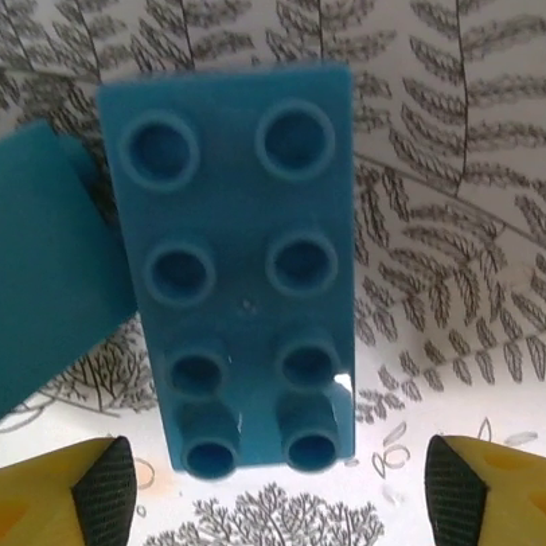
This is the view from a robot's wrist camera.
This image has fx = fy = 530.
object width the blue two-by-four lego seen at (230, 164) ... 1.2 inches.
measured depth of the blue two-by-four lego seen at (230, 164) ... 2.6 inches.
